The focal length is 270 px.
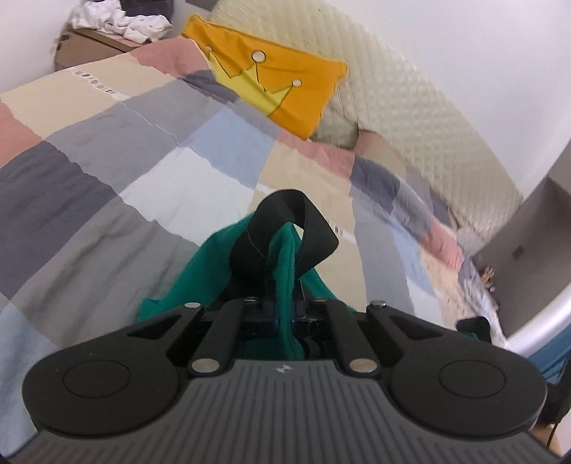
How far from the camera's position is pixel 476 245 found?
1220mm

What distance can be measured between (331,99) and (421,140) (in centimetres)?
42.9

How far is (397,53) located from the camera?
85.3cm

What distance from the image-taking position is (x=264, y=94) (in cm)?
78.7

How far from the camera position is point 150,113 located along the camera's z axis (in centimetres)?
44.5

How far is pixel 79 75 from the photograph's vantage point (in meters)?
0.374

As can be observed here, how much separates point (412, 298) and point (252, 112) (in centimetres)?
64.7

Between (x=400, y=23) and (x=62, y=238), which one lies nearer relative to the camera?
(x=62, y=238)

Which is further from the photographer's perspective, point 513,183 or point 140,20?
point 513,183

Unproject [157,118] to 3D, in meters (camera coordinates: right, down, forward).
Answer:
(-0.249, -0.204, 0.448)

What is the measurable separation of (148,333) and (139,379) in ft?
0.092

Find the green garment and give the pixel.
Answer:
(286,257)

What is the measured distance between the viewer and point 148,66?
22.59 inches

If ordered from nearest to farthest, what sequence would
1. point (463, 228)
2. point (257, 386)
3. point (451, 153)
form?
point (257, 386) → point (451, 153) → point (463, 228)

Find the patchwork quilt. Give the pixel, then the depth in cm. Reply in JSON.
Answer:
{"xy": [125, 150], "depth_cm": 34.1}

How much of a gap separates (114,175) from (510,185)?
1.610 meters

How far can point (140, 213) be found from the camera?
0.290 m

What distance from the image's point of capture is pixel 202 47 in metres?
0.745

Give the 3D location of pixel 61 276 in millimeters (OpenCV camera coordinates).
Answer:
(-199, 47, 171)
